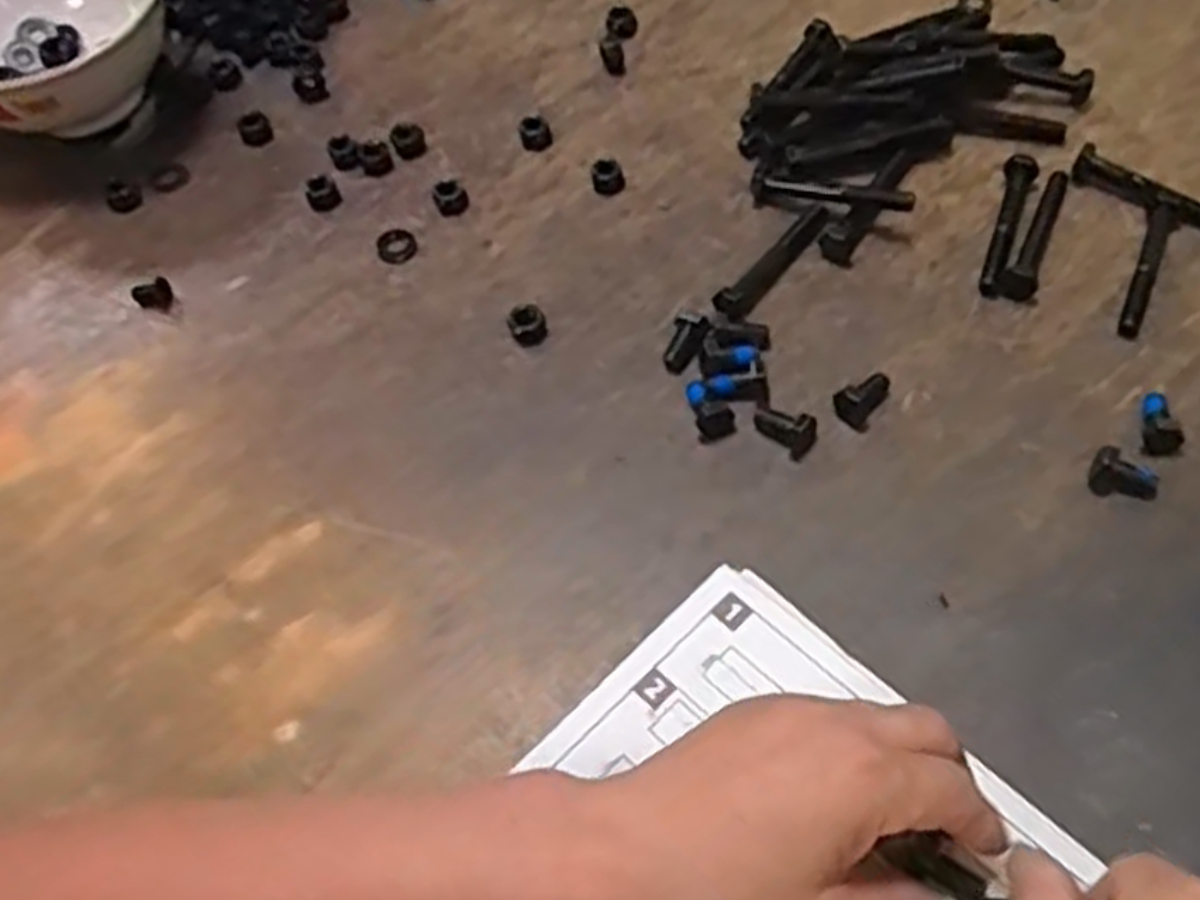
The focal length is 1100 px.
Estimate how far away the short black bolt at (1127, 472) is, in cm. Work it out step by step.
Endpoints: (1087, 478), (1159, 478)
True size ≈ 3.0 cm
Apparent size = 1159 − 1087 = 72 px
Depth = focal length × true size / apparent size = 1100 × 3.0 / 72 = 45.8 cm
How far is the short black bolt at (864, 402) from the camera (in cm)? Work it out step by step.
Endpoints: (882, 373), (846, 426)
True size ≈ 2.8 cm
Apparent size = √((882 − 846)² + (426 − 373)²) = 64 px
Depth = focal length × true size / apparent size = 1100 × 2.8 / 64 = 48.1 cm
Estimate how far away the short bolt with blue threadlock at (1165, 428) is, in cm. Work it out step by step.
Endpoints: (1160, 392), (1162, 458)
True size ≈ 2.8 cm
Apparent size = √((1162 − 1160)² + (458 − 392)²) = 66 px
Depth = focal length × true size / apparent size = 1100 × 2.8 / 66 = 46.7 cm
